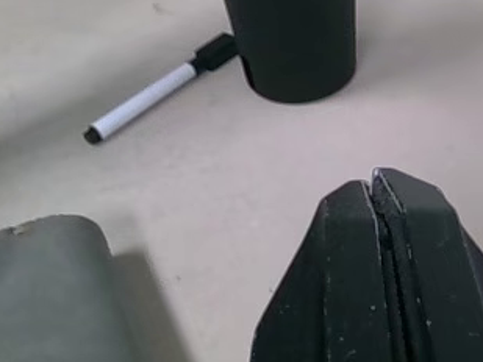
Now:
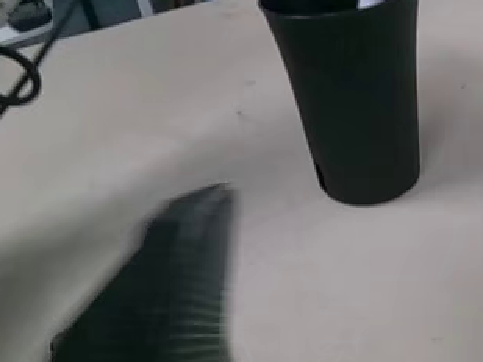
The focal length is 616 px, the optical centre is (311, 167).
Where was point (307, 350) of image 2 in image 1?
[236, 257]
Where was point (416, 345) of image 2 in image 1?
hidden
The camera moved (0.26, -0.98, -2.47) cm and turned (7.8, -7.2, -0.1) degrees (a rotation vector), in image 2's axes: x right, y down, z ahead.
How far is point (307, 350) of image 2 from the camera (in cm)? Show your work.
Same point in image 1: (236, 257)
Lens distortion: small
With the camera's turn undone = (236, 257) rotated by (-7.8, 7.2, 0.1) degrees = (313, 344)
Disparity in x = 313 - 307 = 6 px, too small to triangulate
Estimated depth ≈ 24.3 cm
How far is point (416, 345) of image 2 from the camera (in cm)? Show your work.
Same point in image 1: hidden, so can't triangulate
Estimated depth ≈ 23.7 cm
